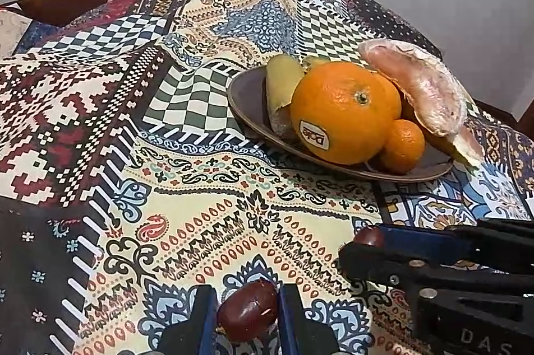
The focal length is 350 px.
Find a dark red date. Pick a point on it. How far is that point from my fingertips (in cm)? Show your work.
Where the fingertips would meet: at (249, 298), depth ≈ 13.1 cm
Dark red date: at (247, 313), depth ≈ 11.1 cm
Forward = object depth - fingertip depth = 11.1 - 13.1 = -2.0 cm
Right of the fingertips ≈ 0.0 cm
Down from the fingertips ≈ 0.0 cm
Straight-line distance = √(forward² + right² + down²) = √((-2.0)² + 0.0² + 0.0²) = 2.0 cm
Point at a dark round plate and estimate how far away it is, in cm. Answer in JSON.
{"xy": [247, 101], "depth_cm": 25.6}
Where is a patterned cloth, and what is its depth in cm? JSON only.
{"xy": [82, 179], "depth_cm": 16.1}
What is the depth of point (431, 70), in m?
0.220
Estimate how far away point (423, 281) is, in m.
0.125
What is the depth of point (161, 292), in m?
0.146
